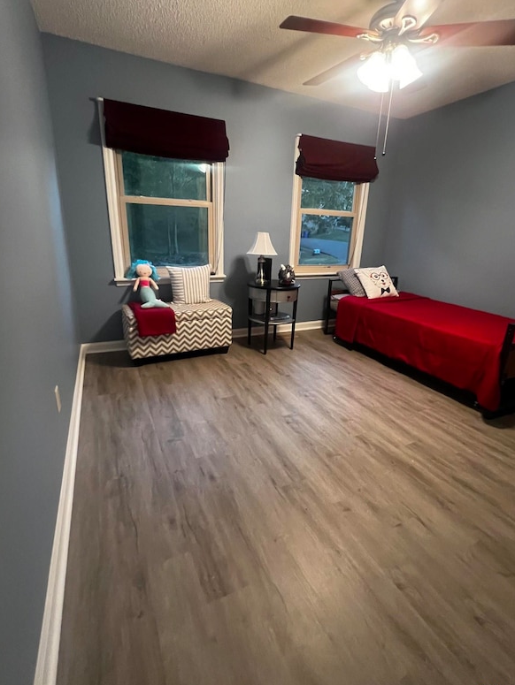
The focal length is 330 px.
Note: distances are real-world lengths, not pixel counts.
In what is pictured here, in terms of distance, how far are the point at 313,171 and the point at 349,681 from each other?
399 centimetres

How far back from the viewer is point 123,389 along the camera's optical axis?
263cm

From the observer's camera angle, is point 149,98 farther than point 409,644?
Yes

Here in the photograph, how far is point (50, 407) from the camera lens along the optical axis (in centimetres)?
147

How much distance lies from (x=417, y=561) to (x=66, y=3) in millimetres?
3727

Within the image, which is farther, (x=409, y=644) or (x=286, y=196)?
(x=286, y=196)

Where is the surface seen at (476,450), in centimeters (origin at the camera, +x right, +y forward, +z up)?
(135, 203, -66)

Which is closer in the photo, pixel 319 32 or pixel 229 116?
pixel 319 32

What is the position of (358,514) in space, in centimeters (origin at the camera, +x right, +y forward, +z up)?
(47, 155, -80)

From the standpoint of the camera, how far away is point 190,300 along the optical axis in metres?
3.34

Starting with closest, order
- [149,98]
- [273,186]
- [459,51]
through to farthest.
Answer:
[459,51] → [149,98] → [273,186]

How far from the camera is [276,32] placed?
2319 mm

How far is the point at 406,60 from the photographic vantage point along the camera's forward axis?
1.86 meters

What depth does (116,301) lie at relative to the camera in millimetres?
3240

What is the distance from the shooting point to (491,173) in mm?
3252

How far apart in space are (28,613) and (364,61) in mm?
3109

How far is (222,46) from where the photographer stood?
2539mm

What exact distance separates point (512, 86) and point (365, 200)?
1.64 m

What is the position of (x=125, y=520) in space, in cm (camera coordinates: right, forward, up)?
(-58, 149, -78)

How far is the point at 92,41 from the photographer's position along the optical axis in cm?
257

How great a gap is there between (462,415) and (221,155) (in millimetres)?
3112

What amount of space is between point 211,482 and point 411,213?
4.00 meters

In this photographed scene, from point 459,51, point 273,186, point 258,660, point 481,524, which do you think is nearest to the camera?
point 258,660
